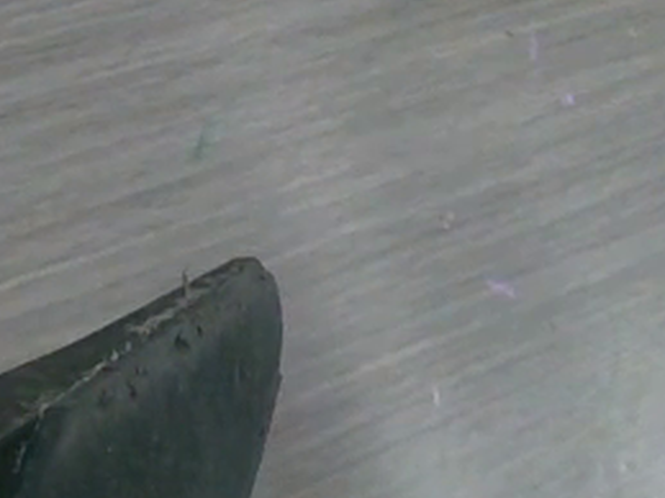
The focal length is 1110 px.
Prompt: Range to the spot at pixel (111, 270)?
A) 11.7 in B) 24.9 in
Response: A

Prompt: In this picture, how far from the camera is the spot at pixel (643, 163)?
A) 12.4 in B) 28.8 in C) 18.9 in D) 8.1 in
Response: A

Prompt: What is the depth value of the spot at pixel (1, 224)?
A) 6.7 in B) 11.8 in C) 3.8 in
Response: B

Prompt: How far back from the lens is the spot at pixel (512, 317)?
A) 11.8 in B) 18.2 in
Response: A

